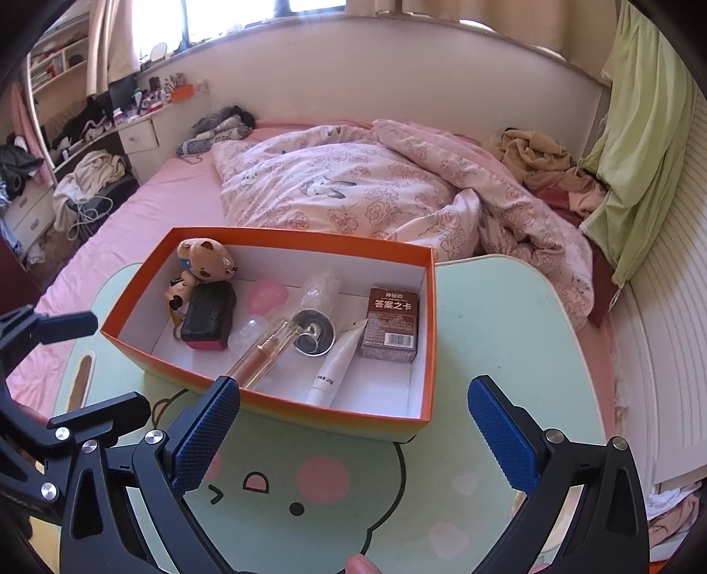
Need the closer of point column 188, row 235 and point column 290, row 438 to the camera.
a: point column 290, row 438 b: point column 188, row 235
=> a
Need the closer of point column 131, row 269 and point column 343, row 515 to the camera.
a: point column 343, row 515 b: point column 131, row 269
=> a
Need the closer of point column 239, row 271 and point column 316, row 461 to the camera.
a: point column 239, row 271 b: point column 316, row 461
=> b
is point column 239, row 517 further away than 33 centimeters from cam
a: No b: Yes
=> a
